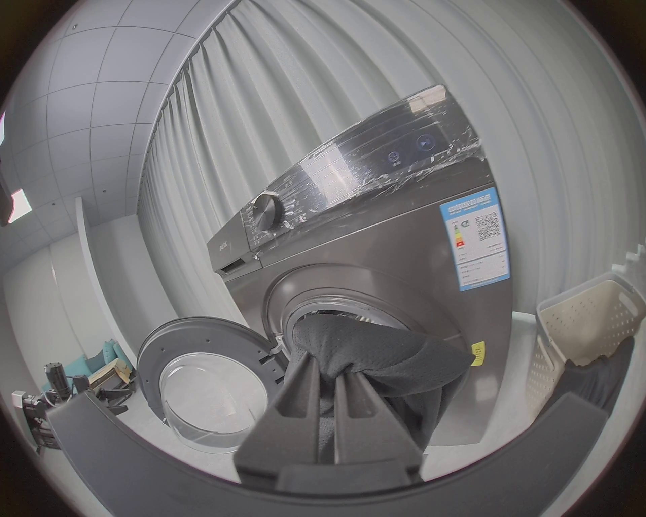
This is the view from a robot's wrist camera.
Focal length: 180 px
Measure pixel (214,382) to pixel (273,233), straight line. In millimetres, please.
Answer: 423 millimetres
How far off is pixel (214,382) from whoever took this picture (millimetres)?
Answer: 350 millimetres
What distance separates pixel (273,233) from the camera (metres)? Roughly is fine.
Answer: 0.28 metres
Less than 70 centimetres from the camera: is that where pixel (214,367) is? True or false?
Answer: True
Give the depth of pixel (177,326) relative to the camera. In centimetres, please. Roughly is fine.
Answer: 33 centimetres
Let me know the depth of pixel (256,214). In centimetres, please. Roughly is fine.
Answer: 28 centimetres
